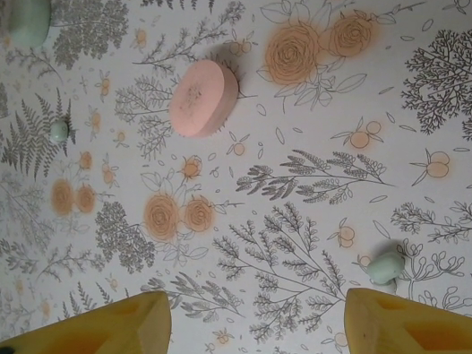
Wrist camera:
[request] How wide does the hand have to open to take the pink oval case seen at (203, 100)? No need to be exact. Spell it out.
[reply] Four centimetres
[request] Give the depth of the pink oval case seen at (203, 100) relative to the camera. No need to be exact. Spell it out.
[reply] Twenty-five centimetres
